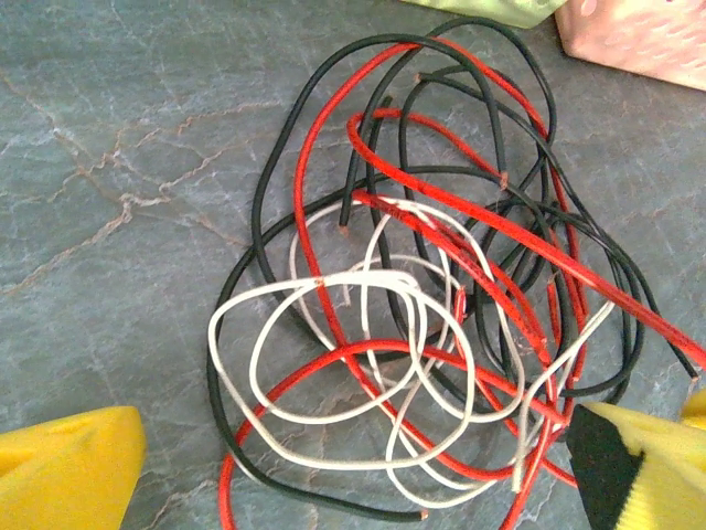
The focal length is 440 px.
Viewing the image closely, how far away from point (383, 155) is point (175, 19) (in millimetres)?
93

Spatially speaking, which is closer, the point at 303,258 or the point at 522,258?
the point at 303,258

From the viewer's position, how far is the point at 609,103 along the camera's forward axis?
0.867 feet

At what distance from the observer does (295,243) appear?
15.7 cm

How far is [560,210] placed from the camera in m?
0.215

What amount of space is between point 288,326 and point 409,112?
112mm

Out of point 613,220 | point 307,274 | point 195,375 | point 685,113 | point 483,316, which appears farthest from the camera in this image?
point 685,113

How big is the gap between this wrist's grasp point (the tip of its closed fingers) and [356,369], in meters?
0.053

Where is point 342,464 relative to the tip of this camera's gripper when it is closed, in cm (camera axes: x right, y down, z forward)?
(-0.3, 2.6, 3.9)

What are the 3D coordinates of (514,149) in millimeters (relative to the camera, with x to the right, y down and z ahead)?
(84, -59, 218)

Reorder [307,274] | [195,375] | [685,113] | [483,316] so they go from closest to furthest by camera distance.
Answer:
[195,375]
[307,274]
[483,316]
[685,113]

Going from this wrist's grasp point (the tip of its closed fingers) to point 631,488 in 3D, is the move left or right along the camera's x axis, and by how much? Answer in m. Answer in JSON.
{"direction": "right", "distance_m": 0.047}

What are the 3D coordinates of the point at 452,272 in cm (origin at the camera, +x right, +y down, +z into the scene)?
(4.3, 0.3, 17.8)

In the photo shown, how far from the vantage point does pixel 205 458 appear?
0.130 metres

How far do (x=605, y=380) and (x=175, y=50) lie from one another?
0.772 ft

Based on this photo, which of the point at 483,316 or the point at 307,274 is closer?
the point at 307,274

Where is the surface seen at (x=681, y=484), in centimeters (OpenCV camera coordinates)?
(4.8, 3.2, 6.2)

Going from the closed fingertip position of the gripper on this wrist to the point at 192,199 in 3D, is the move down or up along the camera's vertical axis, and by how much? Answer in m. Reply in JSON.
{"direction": "up", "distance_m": 0.057}

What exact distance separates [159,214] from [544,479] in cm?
18.3

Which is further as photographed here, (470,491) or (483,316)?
(483,316)

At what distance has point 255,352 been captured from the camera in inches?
5.23

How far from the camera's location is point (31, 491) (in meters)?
0.065

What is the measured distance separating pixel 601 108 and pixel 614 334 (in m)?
0.137

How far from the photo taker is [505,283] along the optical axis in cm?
17.3

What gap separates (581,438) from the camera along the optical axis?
8.8 centimetres

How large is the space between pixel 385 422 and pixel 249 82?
0.137 m

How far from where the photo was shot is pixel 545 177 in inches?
8.53
